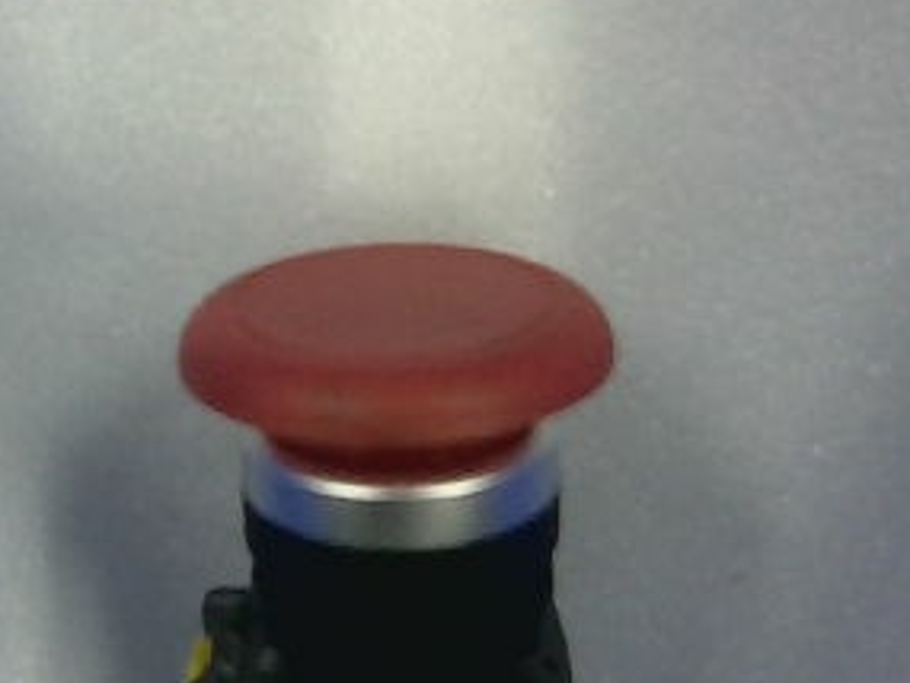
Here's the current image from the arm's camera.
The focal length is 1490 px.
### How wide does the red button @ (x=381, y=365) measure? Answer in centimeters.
I'd estimate 4.0 cm.

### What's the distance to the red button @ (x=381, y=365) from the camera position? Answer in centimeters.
Roughly 12.9 cm from the viewpoint.

